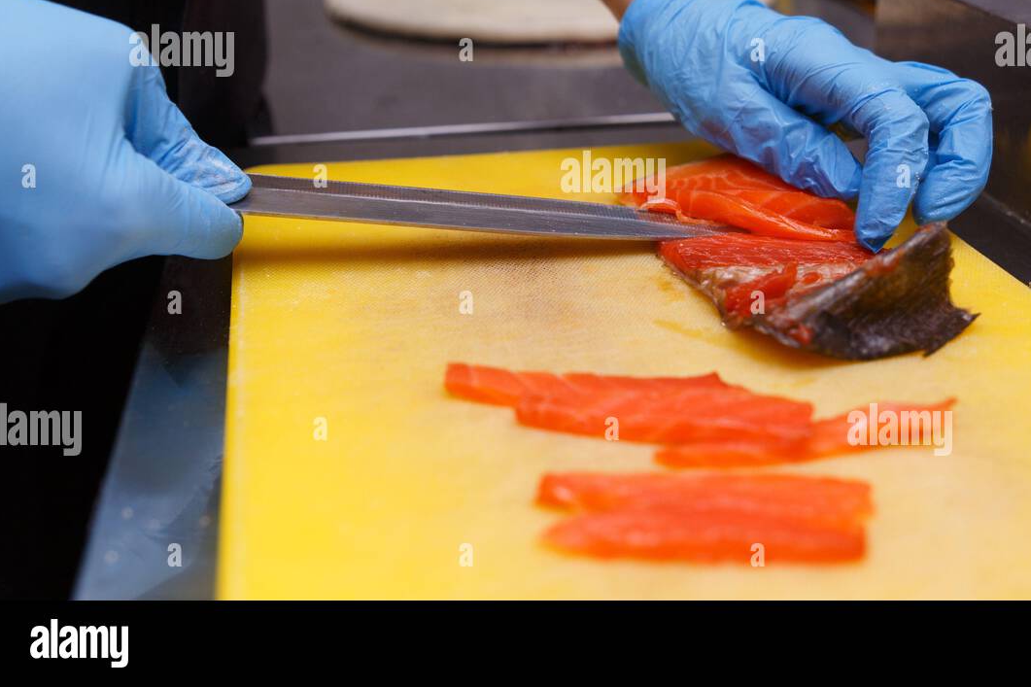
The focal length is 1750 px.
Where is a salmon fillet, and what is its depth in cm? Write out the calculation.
Pixel: (806, 263)
Edge pixels: (629, 193), (959, 332)
Size in the image = √((959 - 629)² + (332 - 193)²) = 358 px
Physical size ≈ 13.7 cm
Depth = focal length · physical size / size in the image = 1750 · 13.7 / 358 = 67.0 cm
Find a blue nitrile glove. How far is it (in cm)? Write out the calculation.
Pixel: (807, 93)
Edge pixels: (626, 13), (982, 184)
Size in the image = √((982 - 626)² + (184 - 13)²) = 395 px
Physical size ≈ 16.6 cm
Depth = focal length · physical size / size in the image = 1750 · 16.6 / 395 = 73.5 cm
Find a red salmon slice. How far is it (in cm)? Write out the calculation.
Pixel: (635, 405)
Edge pixels: (445, 383), (809, 423)
Size in the image = √((809 - 445)² + (423 - 383)²) = 366 px
Physical size ≈ 12.6 cm
Depth = focal length · physical size / size in the image = 1750 · 12.6 / 366 = 60.2 cm
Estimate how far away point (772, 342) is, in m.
0.654
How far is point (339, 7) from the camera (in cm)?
105.1
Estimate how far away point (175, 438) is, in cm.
60.9
